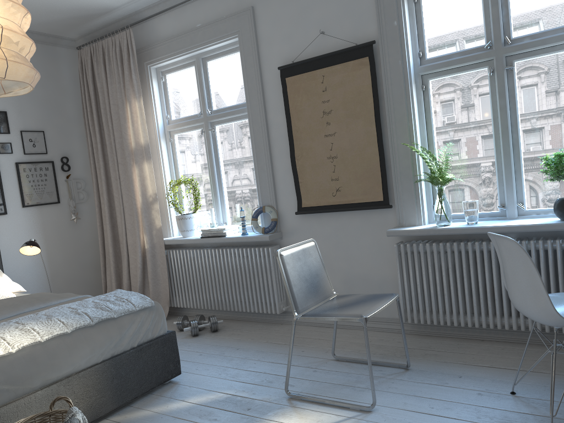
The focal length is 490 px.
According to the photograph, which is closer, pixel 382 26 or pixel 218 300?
pixel 382 26

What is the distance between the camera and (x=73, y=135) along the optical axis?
4.96m

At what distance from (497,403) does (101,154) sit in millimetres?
3908

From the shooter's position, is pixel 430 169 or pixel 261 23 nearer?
pixel 430 169

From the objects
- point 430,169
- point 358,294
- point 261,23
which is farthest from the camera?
point 261,23

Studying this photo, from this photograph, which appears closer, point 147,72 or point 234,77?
point 234,77

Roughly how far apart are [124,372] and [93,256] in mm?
2638

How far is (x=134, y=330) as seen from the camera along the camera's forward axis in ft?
9.12

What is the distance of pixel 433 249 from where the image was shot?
3140 mm

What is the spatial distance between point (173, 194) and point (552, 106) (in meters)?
3.14

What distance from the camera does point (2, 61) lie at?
1525mm

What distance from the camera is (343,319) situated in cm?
243

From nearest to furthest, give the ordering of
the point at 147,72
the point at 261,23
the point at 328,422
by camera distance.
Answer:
the point at 328,422 < the point at 261,23 < the point at 147,72

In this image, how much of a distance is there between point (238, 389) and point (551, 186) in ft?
7.30

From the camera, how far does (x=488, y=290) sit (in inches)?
118

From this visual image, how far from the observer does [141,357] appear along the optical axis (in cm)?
282

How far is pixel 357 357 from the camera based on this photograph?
10.2ft

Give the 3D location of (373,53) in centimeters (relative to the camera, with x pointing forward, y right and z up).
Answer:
(329, 62, 112)

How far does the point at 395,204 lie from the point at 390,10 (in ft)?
4.19

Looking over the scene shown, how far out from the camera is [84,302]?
2.85 metres

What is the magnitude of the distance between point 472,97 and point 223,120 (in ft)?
6.79

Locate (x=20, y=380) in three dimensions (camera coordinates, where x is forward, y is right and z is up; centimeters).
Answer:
(222, -119, -73)

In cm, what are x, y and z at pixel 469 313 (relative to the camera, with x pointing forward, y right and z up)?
(307, 118, -58)
